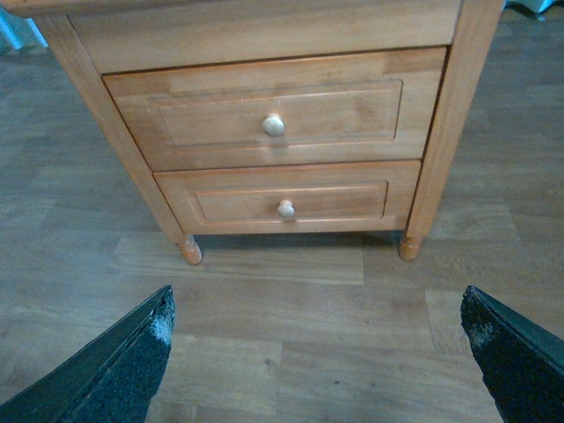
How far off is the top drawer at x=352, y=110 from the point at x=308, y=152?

about 8.0 cm

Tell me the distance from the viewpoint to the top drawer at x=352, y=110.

about 40.4 cm

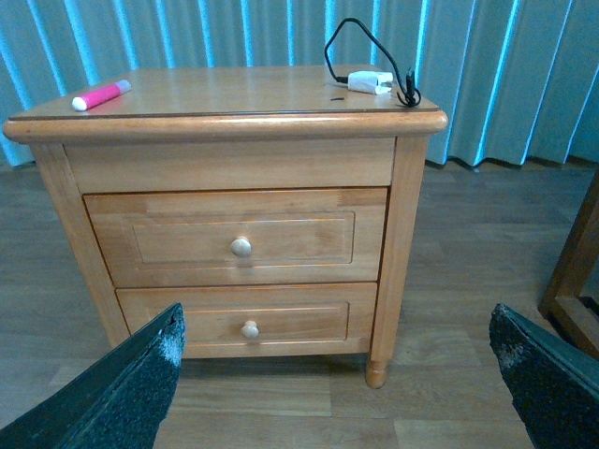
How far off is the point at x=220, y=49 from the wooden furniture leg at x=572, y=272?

about 131.4 cm

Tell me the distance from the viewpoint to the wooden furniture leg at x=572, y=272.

about 75.4 cm

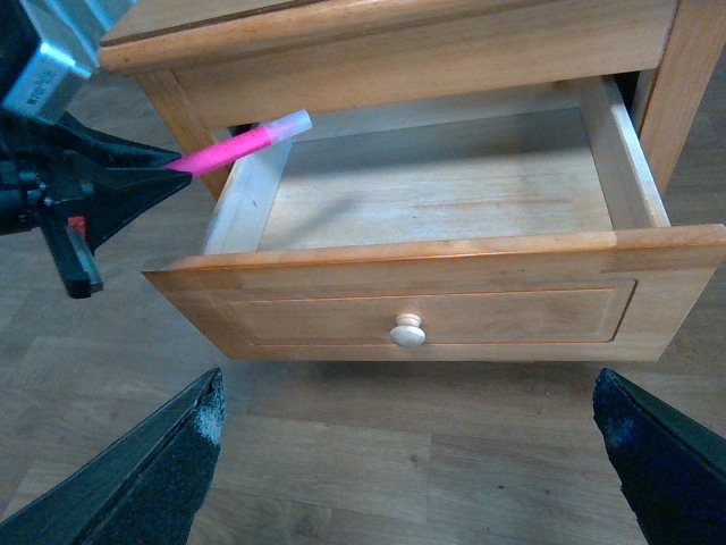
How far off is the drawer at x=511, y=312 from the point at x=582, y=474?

about 35.6 cm

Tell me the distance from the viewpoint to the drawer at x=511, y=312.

about 30.6 cm

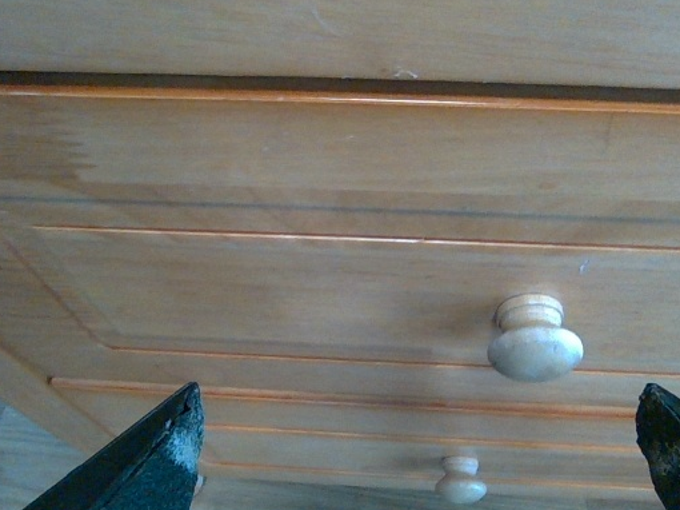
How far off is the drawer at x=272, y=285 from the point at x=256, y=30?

about 7.4 cm

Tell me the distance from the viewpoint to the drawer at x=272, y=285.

about 14.8 cm

